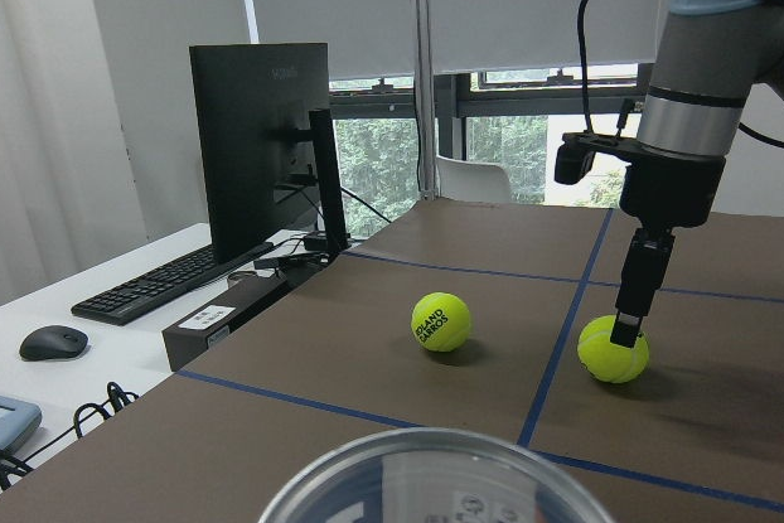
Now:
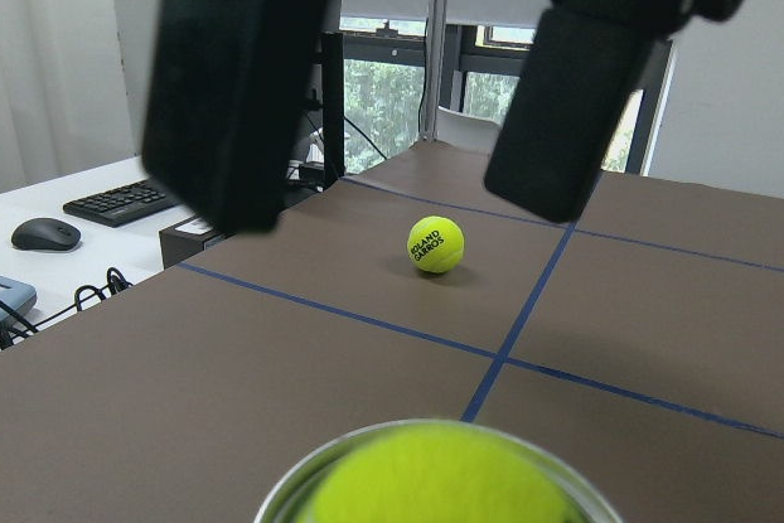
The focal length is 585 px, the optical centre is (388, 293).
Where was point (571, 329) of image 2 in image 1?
[595, 405]
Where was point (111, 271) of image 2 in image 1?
[110, 385]
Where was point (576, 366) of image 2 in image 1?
[604, 451]
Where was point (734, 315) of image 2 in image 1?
[772, 367]
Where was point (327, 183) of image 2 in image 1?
[330, 256]
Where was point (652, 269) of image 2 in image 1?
[675, 320]
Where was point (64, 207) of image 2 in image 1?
[72, 309]
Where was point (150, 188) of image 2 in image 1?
[156, 279]
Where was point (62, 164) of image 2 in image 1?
[80, 254]
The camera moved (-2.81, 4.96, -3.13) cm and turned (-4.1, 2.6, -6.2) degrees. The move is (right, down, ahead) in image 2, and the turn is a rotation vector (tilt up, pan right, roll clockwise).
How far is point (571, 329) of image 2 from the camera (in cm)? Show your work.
Same point in image 1: (595, 405)
Lens distortion: small
With the camera's turn undone = (595, 405) rotated by (4.1, -2.6, 6.2) degrees = (553, 381)
Shift in y = 381 − 329 = 52 px
Pixels from centre = 381 − 293 = 88 px
Depth = (focal length × move down − pixels from centre × move ahead) ÷ shift = (585 × 4.96 − 88 × (-3.13)) ÷ 52 = (2901.6 − (-275.44)) ÷ 52 = 3177.04 ÷ 52 = 61.1 cm
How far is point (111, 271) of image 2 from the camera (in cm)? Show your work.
Same point in image 1: (110, 385)
Lens distortion: small
With the camera's turn undone = (110, 385) rotated by (4.1, -2.6, 6.2) degrees = (73, 312)
Shift in y = 312 − 271 = 41 px
Pixels from centre = 312 − 293 = 19 px
Depth = (focal length × move down − pixels from centre × move ahead) ÷ shift = (585 × 4.96 − 19 × (-3.13)) ÷ 41 = (2901.6 − (-59.47)) ÷ 41 = 2961.07 ÷ 41 = 72.2 cm
